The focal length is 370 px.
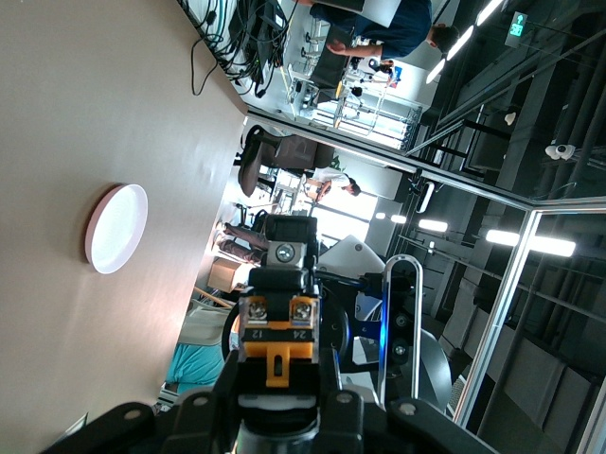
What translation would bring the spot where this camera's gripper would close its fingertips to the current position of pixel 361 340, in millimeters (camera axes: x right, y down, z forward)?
(53, 22, 119)

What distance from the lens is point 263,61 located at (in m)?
1.174

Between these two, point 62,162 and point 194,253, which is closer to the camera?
point 62,162

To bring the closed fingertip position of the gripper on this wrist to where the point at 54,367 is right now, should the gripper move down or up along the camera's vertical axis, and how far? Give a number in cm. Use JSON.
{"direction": "down", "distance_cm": 18.4}

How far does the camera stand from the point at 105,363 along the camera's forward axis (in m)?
0.859

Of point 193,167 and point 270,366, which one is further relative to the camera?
point 193,167

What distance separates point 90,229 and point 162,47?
35.7 cm

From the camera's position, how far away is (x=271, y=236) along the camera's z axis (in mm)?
168

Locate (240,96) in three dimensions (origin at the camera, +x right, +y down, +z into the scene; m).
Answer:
(-0.216, -0.445, 1.213)

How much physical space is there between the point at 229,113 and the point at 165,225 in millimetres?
437

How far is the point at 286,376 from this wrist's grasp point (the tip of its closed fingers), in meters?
0.023

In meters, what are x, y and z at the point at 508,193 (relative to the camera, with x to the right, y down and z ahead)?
(0.713, -0.132, 1.282)

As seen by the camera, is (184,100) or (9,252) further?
(184,100)

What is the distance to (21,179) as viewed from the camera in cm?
45.7

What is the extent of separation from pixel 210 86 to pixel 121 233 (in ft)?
1.480

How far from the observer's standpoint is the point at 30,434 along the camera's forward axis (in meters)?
0.656

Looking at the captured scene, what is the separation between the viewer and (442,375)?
1.112 ft

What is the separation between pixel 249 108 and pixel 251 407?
51.64 inches

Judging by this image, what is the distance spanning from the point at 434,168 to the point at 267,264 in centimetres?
124.0

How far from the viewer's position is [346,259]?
311 millimetres

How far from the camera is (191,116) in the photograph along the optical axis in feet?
2.929

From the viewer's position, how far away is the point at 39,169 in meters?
0.481

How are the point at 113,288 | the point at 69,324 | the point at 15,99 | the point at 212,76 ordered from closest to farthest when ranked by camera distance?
1. the point at 15,99
2. the point at 69,324
3. the point at 113,288
4. the point at 212,76

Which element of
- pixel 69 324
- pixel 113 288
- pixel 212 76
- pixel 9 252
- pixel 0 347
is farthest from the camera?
pixel 212 76

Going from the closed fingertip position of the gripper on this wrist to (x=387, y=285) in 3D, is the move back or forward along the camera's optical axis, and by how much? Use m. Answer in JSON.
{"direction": "forward", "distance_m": 0.103}

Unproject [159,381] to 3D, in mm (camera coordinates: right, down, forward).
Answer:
(-540, 556, 1342)

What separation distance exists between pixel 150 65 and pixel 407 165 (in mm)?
937
